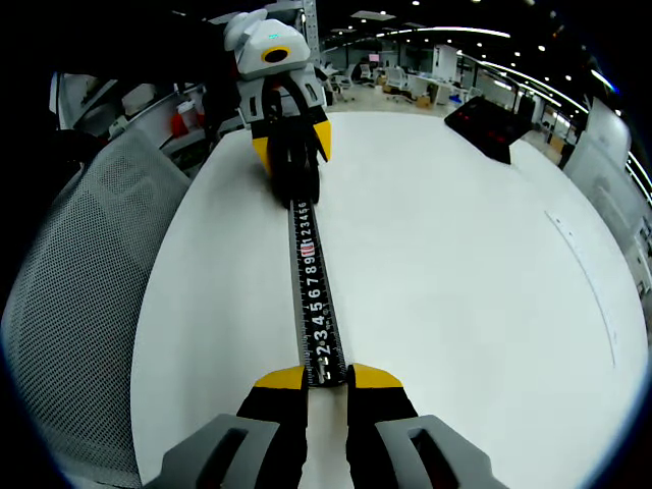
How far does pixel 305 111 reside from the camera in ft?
0.627

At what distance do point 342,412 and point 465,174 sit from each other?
33.1 cm

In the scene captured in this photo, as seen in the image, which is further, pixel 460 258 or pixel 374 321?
pixel 460 258

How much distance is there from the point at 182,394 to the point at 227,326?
6.8 centimetres

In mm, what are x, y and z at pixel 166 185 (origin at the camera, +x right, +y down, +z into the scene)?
(-262, -118, 265)

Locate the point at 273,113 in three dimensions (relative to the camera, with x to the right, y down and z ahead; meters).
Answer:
(-0.063, -0.168, 0.205)

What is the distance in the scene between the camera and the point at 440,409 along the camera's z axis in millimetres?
101

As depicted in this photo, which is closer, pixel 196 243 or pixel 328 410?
pixel 328 410

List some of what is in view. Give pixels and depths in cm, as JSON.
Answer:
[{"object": "case", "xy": [296, 168], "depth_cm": 20.1}, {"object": "blade", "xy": [311, 286], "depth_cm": 15.0}]

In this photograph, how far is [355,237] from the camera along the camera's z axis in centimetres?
18.8

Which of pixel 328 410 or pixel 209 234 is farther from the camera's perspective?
pixel 209 234

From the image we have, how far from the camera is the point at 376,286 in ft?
0.521

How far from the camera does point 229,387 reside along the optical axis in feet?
0.379

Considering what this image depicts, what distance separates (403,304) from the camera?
0.149 meters

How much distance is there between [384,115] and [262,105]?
1.139 ft

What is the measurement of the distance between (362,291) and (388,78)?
14.486 feet

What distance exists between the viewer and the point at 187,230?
207mm

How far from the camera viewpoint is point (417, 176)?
246mm
